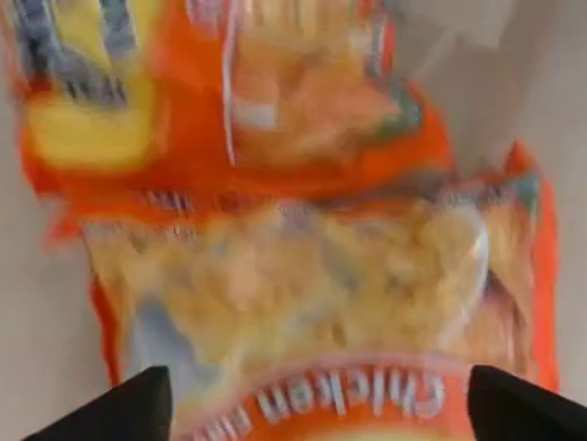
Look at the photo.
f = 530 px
From the gripper's perspective, how far above or below its aim is the packet seen at column 318, row 308? Use a full sentence.
In the gripper frame, the vertical correction needed to align with the packet seen at column 318, row 308 is 0.010 meters up.
By how much should the gripper move forward to bring its tips level with the packet seen at column 318, row 308? Use a full sentence.
Moving straight along its axis, the tool tip reaches the level of the packet seen at column 318, row 308 after 0.016 meters.
